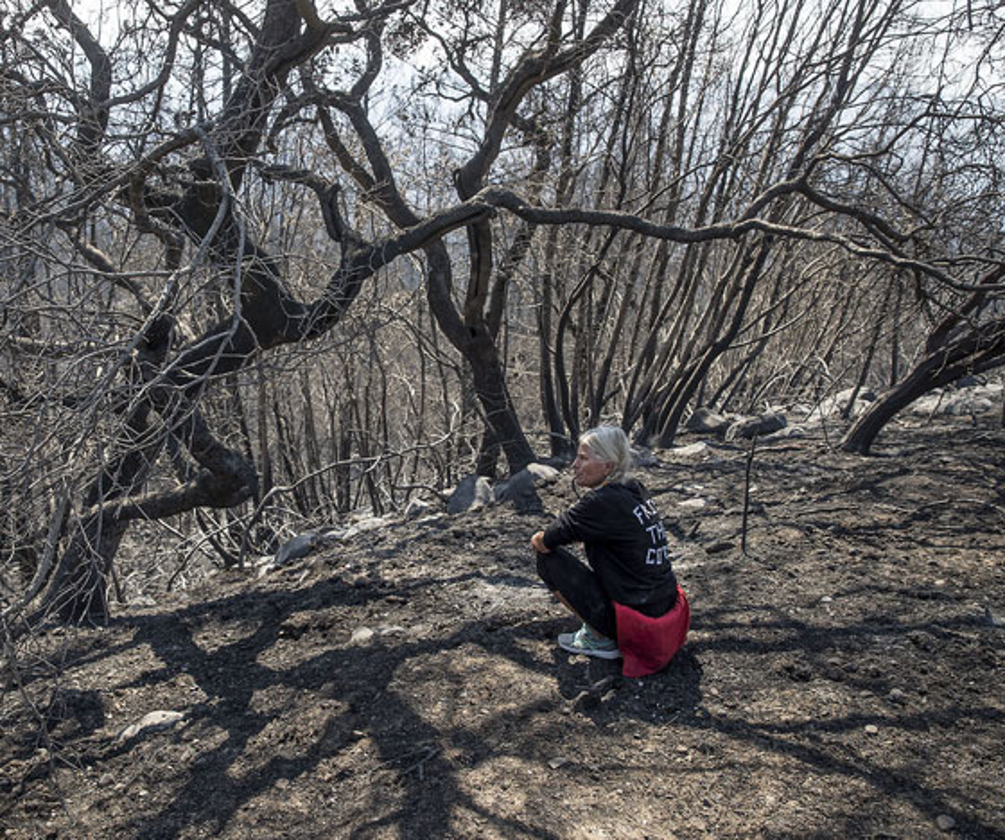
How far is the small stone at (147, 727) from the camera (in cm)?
341.6
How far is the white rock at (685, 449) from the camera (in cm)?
697.3
